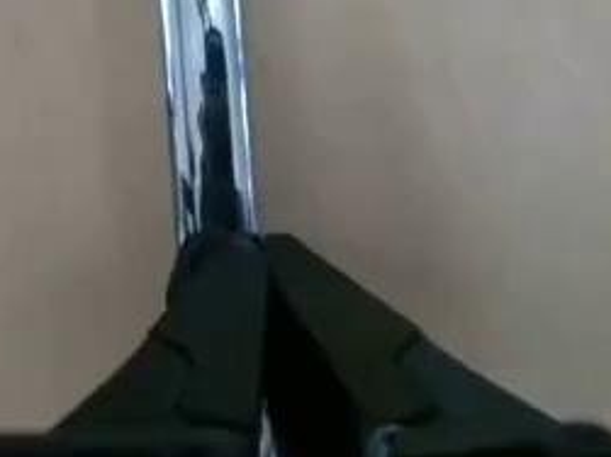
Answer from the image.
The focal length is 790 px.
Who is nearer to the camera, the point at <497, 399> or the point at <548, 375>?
the point at <497, 399>
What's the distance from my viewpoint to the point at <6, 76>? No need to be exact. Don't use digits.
ninety-two millimetres
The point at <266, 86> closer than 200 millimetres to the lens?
yes
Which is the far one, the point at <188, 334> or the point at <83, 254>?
the point at <83, 254>
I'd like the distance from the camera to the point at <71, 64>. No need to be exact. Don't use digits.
ninety-two millimetres
